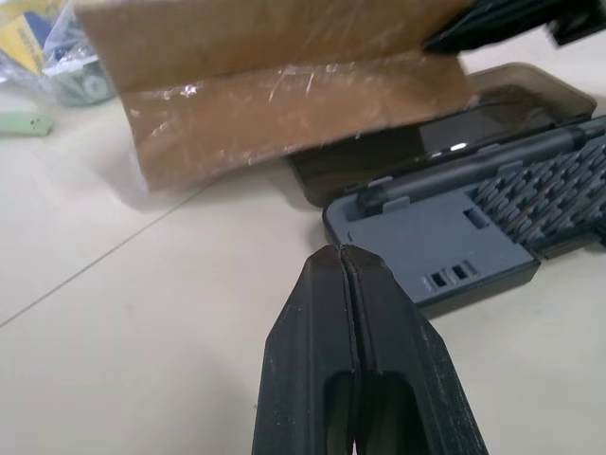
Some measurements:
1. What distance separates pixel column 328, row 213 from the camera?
0.206 m
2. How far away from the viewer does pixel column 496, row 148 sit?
0.215 m
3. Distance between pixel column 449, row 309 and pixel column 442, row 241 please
0.034 m
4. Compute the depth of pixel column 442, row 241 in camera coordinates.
0.182 m
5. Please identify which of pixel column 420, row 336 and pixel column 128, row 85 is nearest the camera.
pixel column 420, row 336
